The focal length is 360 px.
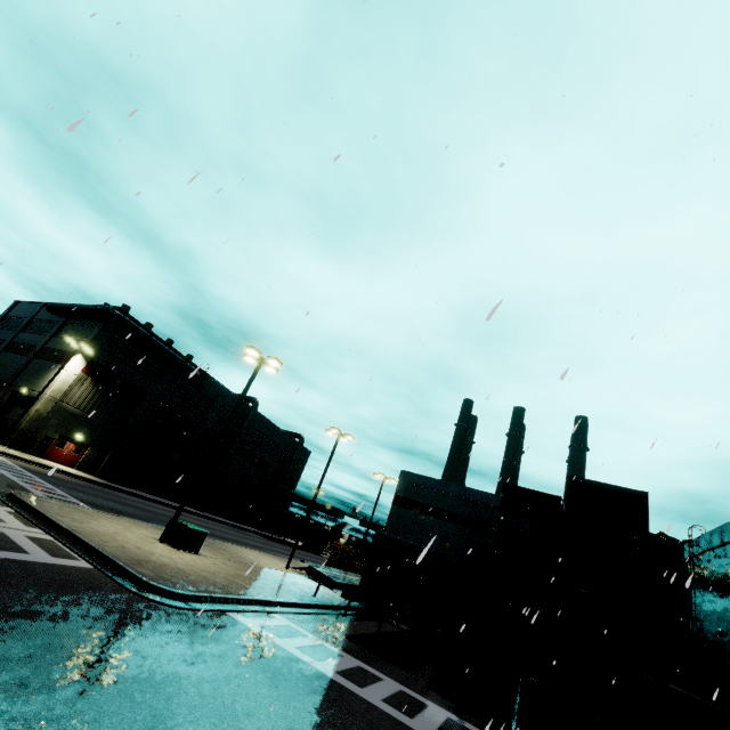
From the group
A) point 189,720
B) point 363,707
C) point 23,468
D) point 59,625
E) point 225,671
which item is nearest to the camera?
point 189,720

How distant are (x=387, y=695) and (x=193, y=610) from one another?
5.75 meters

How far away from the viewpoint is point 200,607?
1050 centimetres

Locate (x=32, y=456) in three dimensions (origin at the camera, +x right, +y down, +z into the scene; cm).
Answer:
(-2814, 777, 3089)

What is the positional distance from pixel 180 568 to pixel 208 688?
7.76 m

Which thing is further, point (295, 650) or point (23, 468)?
point (23, 468)

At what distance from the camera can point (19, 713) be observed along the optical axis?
14.3 feet

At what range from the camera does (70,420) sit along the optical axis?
33812 millimetres

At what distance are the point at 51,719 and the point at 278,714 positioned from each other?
3.73 metres

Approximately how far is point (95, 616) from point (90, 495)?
69.5 feet

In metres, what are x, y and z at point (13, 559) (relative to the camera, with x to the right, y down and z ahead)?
(-8.47, 4.68, 8.78)

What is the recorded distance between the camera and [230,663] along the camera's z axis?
26.0ft

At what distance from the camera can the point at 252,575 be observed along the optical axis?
17469 millimetres

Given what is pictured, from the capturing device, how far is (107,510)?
69.3 ft

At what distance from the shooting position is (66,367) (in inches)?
1310

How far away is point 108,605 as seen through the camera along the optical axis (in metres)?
8.38

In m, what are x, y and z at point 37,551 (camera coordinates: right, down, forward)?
(-8.95, 5.09, 9.96)

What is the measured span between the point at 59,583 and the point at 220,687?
4828mm

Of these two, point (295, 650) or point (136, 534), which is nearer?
point (295, 650)

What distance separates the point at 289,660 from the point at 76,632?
16.6ft

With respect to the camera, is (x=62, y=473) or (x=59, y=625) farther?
(x=62, y=473)

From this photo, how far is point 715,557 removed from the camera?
21.7m

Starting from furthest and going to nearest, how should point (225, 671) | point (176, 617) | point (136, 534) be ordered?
point (136, 534) → point (176, 617) → point (225, 671)
